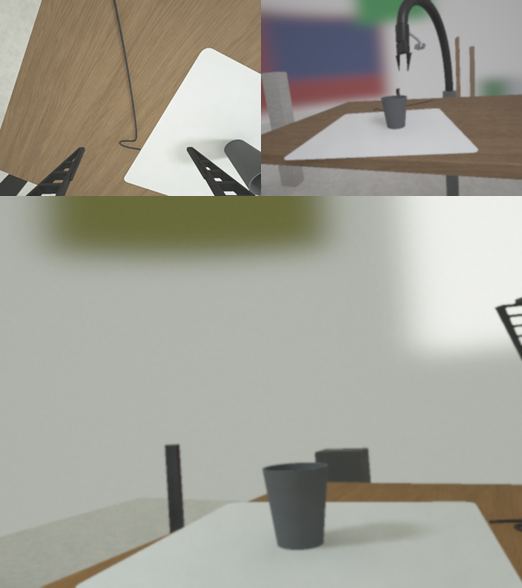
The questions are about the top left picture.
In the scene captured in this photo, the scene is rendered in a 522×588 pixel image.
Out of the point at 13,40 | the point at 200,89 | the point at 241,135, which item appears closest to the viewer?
the point at 200,89

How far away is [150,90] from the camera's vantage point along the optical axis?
0.29 m

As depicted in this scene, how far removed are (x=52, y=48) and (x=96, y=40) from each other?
91mm

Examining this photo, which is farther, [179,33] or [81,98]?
[81,98]

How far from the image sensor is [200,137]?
33.2 cm

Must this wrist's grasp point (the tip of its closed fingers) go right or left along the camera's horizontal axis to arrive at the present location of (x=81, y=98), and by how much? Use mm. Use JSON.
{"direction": "left", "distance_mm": 119}

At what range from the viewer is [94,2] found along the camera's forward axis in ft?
0.75

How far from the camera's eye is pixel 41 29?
24.7 centimetres

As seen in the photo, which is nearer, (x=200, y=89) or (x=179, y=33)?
(x=179, y=33)

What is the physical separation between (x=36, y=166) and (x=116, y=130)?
274 mm

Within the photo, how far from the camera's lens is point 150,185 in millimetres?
401

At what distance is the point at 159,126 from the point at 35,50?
1.054ft

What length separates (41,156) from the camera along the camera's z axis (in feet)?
1.20

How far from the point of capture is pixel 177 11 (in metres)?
0.23

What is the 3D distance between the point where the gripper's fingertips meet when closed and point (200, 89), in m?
0.23

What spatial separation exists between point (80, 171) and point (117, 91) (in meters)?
0.28

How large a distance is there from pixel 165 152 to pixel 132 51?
0.906 ft

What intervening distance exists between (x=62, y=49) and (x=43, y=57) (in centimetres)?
4.5

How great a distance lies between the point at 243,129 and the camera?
1.049 ft

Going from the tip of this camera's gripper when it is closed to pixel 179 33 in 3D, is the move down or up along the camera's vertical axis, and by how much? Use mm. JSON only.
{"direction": "up", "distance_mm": 174}

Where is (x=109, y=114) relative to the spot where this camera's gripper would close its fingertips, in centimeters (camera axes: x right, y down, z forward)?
(-5.7, -0.9, 18.5)

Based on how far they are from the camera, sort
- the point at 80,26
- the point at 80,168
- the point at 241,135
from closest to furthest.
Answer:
1. the point at 80,26
2. the point at 241,135
3. the point at 80,168

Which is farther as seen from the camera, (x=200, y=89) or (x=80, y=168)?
(x=80, y=168)

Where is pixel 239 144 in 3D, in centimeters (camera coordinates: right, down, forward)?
(26.7, 11.3, 31.4)

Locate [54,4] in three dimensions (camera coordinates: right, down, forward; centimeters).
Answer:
(-13.7, -16.9, 23.2)

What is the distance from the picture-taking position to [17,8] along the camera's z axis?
103.4 centimetres

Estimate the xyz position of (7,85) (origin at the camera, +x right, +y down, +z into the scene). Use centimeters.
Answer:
(-121.8, -12.4, 127.3)
